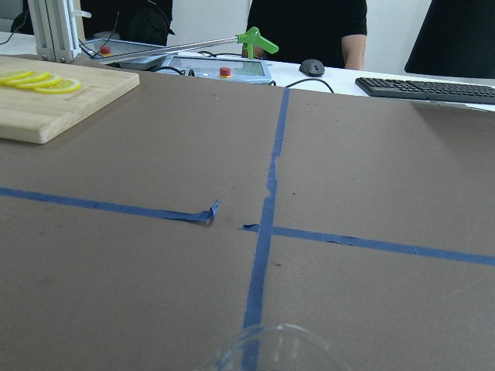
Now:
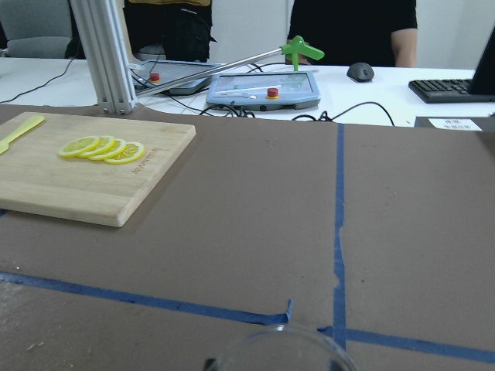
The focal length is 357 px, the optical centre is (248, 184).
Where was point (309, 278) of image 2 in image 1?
[240, 190]
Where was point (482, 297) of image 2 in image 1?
[406, 209]
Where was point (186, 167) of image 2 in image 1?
[125, 106]
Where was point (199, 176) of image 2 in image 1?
[138, 113]
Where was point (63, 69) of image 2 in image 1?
[6, 39]
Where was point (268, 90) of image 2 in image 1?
[221, 68]
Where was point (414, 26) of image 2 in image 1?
[364, 33]
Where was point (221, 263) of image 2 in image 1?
[149, 175]
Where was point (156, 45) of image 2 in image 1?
[112, 32]
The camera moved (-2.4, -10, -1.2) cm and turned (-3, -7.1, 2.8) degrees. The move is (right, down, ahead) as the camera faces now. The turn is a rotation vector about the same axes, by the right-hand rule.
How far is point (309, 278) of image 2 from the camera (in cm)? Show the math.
Same point in image 1: (240, 190)
Lens distortion: small
Without the rotation = (240, 190) rotated by (3, 7.1, -2.8) degrees = (284, 171)
Shift in y = 171 − 278 = -107 px
Pixels from centre = 171 − 184 = -13 px
Depth = (focal length × move down − pixels from centre × move ahead) ÷ shift = (357 × (-10) − (-13) × (-1.2)) ÷ (-107) = (-3570 − 15.6) ÷ (-107) = -3585.6 ÷ (-107) = 33.5 cm
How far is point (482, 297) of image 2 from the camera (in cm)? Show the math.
Same point in image 1: (406, 209)
Lens distortion: small
Without the rotation = (406, 209) rotated by (3, 7.1, -2.8) degrees = (463, 182)
Shift in y = 182 − 297 = -115 px
Pixels from centre = 182 − 184 = -2 px
Depth = (focal length × move down − pixels from centre × move ahead) ÷ shift = (357 × (-10) − (-2) × (-1.2)) ÷ (-115) = (-3570 − 2.4) ÷ (-115) = -3572.4 ÷ (-115) = 31.1 cm
